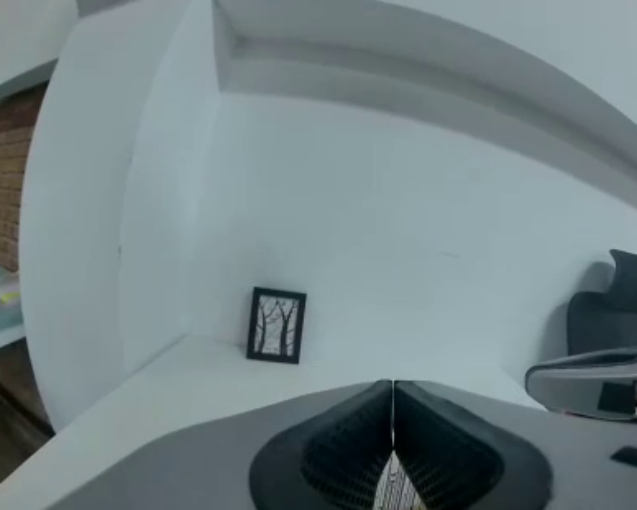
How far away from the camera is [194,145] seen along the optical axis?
504 mm

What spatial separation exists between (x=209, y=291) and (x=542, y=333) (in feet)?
2.841

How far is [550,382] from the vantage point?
0.345 ft

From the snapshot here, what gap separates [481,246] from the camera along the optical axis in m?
0.489

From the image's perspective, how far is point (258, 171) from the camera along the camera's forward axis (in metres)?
0.537

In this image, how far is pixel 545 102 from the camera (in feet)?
1.287

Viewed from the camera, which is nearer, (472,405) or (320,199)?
(472,405)

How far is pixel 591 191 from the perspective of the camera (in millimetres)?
426

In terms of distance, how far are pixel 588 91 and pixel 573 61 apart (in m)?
0.076

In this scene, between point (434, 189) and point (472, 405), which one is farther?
point (434, 189)

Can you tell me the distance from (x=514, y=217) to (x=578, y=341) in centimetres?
39.2

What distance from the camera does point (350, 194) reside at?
518 millimetres

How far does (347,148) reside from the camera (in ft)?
1.676

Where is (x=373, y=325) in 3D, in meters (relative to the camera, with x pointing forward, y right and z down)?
(0.533, 0.118, 0.159)

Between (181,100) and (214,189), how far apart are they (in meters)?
0.192

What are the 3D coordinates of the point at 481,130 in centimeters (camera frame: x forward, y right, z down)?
(46.6, 36.8, -30.7)
